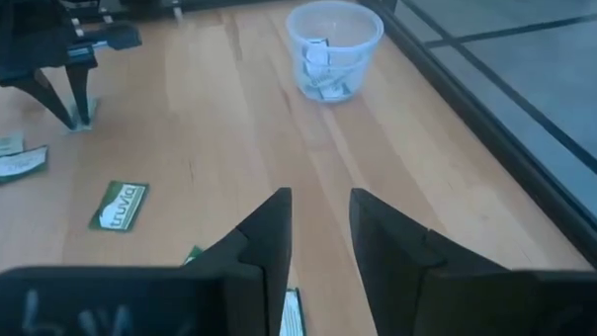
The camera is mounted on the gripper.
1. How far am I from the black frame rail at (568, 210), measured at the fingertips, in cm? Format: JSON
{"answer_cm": 29.8}
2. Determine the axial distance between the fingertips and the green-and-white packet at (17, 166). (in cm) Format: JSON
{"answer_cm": 20.4}
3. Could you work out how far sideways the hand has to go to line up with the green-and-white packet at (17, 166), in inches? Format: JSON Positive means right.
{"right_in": -11.5}
